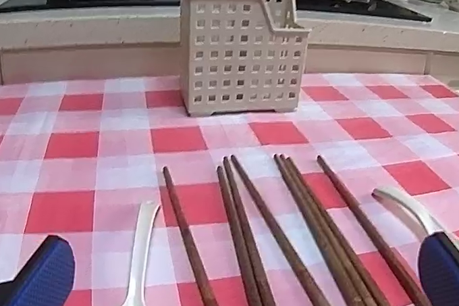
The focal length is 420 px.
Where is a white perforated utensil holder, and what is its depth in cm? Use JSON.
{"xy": [242, 38], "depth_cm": 47.1}
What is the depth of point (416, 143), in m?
0.473
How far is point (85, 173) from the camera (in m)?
0.365
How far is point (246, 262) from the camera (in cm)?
27.7
